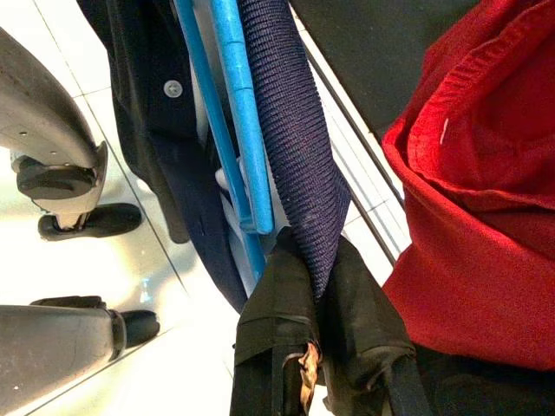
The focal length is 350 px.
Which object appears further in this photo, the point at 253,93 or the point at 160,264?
the point at 160,264

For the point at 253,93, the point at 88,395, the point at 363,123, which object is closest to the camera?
the point at 253,93

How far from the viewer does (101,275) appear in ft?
2.285

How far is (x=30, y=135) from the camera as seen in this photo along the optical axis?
11.94 inches

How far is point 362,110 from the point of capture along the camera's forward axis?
3.076 ft

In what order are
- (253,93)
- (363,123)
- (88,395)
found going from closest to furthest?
(253,93) → (88,395) → (363,123)

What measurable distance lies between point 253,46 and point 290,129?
0.020 m

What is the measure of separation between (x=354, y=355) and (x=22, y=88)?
0.311 metres

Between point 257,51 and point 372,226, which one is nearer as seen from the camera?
point 257,51

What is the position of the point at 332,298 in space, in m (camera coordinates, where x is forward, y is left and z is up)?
(0.073, -0.011, -0.020)

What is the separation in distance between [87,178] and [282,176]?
390mm

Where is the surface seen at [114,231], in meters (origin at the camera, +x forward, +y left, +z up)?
(0.676, 0.316, -0.054)

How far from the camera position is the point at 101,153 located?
423 mm

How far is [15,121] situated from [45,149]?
6.2 centimetres

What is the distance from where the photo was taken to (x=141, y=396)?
0.657 metres

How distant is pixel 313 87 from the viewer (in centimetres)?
8.6

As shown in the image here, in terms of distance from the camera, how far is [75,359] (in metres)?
0.316

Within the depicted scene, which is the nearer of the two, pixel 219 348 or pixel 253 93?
pixel 253 93

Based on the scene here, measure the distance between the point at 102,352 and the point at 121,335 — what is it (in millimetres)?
130

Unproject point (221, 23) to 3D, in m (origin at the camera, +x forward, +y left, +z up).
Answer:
(0.075, 0.012, 0.039)

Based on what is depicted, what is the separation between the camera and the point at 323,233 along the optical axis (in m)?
0.078

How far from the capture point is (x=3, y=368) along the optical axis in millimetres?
225

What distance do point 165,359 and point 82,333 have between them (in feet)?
1.280
